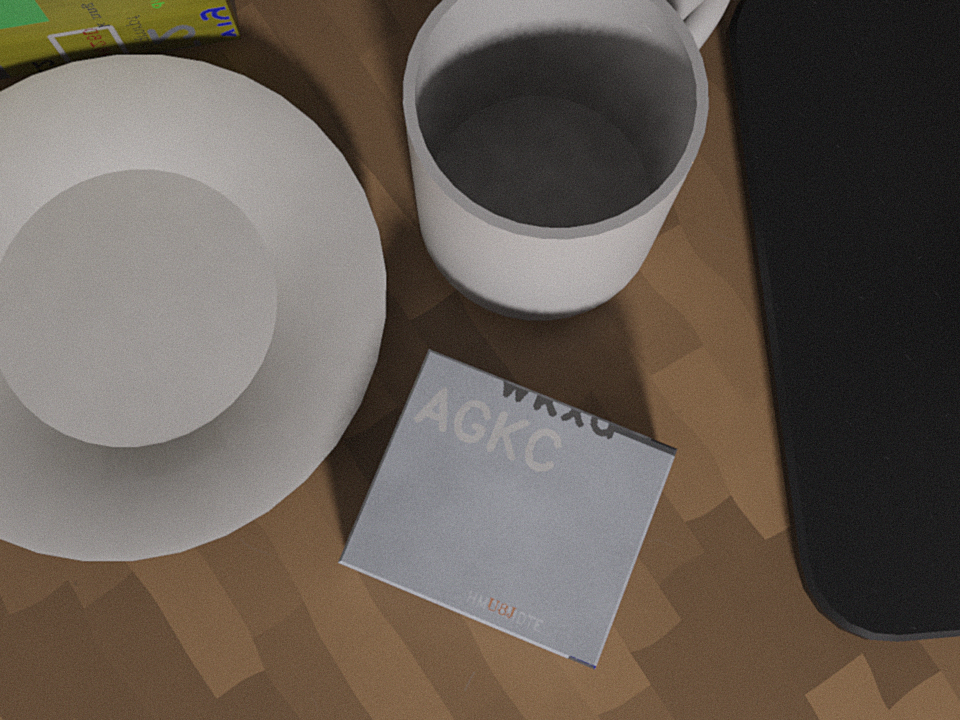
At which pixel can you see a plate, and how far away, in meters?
(172,305), 0.373 meters

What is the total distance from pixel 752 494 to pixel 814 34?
0.153 meters

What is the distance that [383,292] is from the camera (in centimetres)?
36.4

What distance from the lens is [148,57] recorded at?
38.0 centimetres

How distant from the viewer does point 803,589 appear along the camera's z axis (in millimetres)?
358

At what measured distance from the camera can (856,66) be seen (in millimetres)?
385

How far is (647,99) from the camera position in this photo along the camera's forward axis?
13.83 inches

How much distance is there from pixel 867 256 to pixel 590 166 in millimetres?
92

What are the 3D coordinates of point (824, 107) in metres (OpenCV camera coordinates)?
(0.112, -0.082, 0.382)

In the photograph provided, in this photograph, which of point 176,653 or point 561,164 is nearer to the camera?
point 176,653

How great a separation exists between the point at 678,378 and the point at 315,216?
4.96 inches

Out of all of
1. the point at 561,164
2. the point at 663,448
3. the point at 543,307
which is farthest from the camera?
the point at 561,164

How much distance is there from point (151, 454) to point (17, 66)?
13.8 cm

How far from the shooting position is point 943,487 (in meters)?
0.357

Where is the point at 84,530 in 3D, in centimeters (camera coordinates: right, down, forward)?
(-11.7, 5.1, 35.0)

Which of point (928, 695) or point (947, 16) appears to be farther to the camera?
point (947, 16)

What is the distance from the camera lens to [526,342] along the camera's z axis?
376 mm

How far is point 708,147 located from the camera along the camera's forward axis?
390mm
